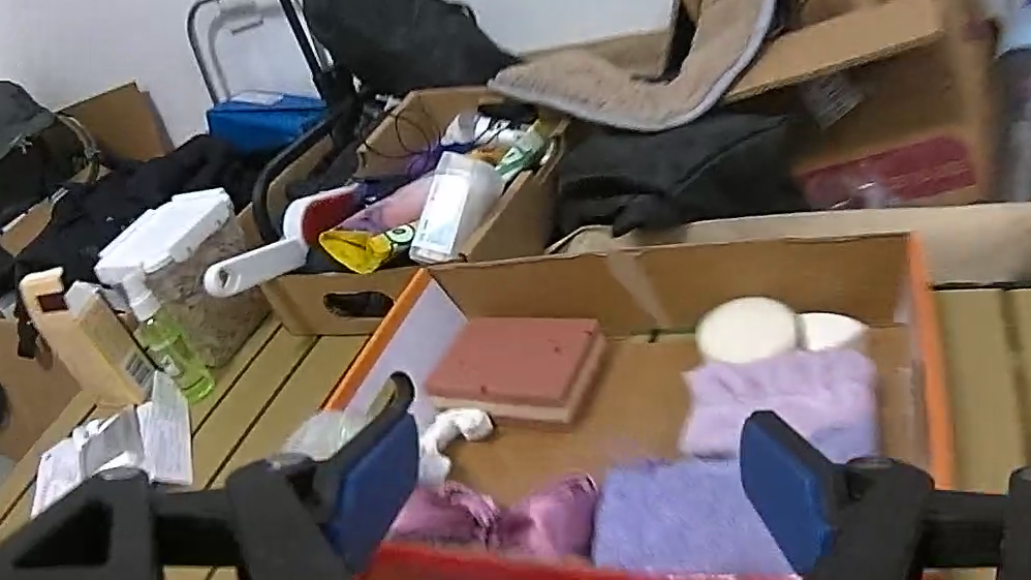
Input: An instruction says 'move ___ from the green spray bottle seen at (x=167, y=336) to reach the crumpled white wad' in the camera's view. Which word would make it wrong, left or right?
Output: Left.
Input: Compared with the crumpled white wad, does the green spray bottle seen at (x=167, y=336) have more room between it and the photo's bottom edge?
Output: Yes.
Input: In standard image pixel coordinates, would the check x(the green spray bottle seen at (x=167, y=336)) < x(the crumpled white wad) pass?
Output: Yes.
